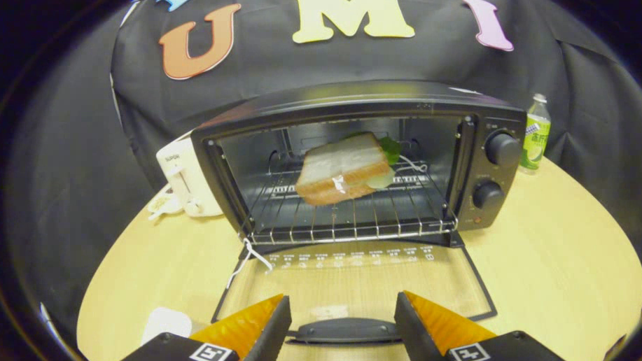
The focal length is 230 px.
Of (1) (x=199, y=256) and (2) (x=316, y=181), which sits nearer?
(2) (x=316, y=181)

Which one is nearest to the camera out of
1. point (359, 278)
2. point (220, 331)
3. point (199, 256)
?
point (220, 331)

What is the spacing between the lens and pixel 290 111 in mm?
181

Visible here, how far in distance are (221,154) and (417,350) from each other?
24.1cm

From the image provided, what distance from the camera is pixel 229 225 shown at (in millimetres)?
348

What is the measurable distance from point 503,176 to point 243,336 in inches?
10.62

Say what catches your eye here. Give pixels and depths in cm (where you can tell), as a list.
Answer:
- white appliance (188,178): 32.5 cm
- green label (536,134)
- wire rack (353,215)
- round wooden table (556,262)
- black toaster oven (358,101): 17.3 cm

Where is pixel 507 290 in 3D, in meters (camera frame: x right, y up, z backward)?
(0.206, -0.133, -0.154)

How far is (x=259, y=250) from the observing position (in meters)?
0.266

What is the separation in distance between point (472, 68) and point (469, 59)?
36 millimetres

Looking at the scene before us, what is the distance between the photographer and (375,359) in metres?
0.131

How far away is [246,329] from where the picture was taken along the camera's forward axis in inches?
3.44

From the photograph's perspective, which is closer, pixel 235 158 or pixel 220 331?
pixel 220 331

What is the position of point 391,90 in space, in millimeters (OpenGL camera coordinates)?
(72, 116, -221)

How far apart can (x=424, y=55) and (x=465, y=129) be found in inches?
19.82

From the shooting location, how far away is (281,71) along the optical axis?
539 millimetres

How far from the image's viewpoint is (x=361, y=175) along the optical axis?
0.218 meters

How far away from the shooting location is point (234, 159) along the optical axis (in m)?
0.242
